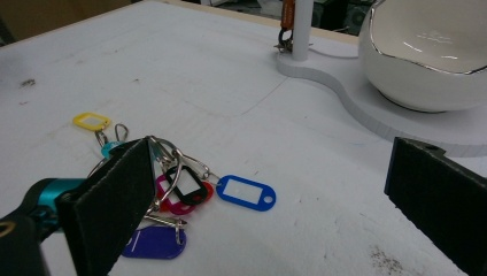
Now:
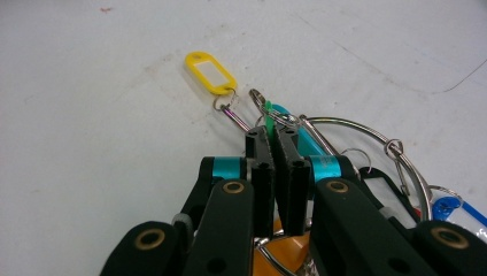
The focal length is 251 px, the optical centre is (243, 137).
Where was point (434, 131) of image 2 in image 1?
[231, 136]
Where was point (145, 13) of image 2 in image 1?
[54, 101]
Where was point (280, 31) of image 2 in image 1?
[147, 98]
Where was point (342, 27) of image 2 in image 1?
[187, 90]
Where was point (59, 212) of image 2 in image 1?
out of view
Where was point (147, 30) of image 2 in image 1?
[54, 111]
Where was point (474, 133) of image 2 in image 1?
[254, 133]
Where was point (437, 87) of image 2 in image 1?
[237, 113]
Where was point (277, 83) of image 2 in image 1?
[139, 127]
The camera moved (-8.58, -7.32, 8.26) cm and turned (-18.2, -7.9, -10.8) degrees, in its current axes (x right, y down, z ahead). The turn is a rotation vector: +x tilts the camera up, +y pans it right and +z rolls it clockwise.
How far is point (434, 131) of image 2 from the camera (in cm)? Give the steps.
Same point in image 1: (231, 136)
Lens distortion: small
With the camera's turn undone = (231, 136) rotated by (18.2, 7.9, 10.8) degrees = (274, 55)
Parallax in x = 274 − 434 = -160 px
Pixels from centre = 274 − 243 = 31 px
Depth = (focal length × move right − pixels from centre × move ahead) ÷ parallax = (251 × (-8.58) − 31 × 8.26) ÷ (-160) = (-2153.58 − 256.06) ÷ (-160) = -2409.64 ÷ (-160) = 15.1 cm
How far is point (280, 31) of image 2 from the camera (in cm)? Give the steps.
Same point in image 1: (147, 98)
Lens distortion: small
With the camera's turn undone = (147, 98) rotated by (18.2, 7.9, 10.8) degrees = (194, -3)
Parallax in x = 194 − 280 = -86 px
Pixels from centre = 194 − 243 = -49 px
Depth = (focal length × move right − pixels from centre × move ahead) ÷ parallax = (251 × (-8.58) − (-49) × 8.26) ÷ (-86) = (-2153.58 − (-404.74)) ÷ (-86) = -1748.84 ÷ (-86) = 20.3 cm
